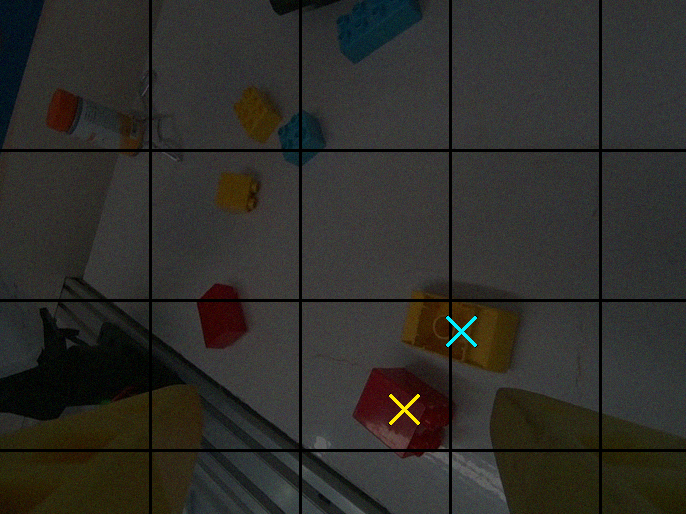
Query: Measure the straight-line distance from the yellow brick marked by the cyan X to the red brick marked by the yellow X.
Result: 51 mm or so.
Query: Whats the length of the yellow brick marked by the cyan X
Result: I'd put the yellow brick marked by the cyan X at 59 mm.
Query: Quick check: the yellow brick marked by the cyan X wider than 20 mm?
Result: yes
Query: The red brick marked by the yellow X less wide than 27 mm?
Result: no
